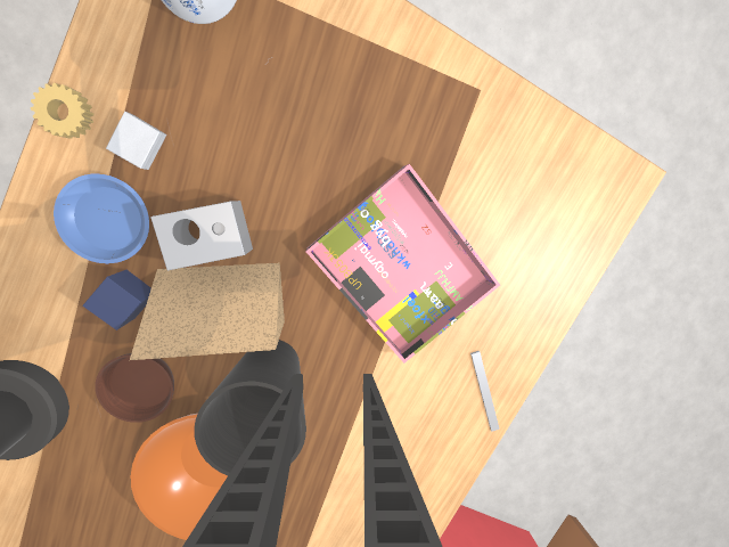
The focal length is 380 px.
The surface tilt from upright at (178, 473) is 55°.
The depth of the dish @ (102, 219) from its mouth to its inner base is 0.009 m.
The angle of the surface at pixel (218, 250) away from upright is 90°.
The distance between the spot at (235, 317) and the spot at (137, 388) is 0.137 m.
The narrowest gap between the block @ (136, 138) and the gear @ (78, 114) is 0.024 m.
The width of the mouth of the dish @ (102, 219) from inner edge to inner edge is 0.068 m.
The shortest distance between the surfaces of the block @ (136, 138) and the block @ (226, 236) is 0.040 m.
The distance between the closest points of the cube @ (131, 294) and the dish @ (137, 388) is 0.028 m.
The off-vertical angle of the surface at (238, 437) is 6°.
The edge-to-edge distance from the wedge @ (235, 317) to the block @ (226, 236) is 0.004 m.
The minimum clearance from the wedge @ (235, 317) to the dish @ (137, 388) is 0.022 m.
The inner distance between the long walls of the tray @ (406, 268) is 0.111 m.
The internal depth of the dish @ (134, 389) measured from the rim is 0.015 m.
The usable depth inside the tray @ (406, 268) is 0.022 m.
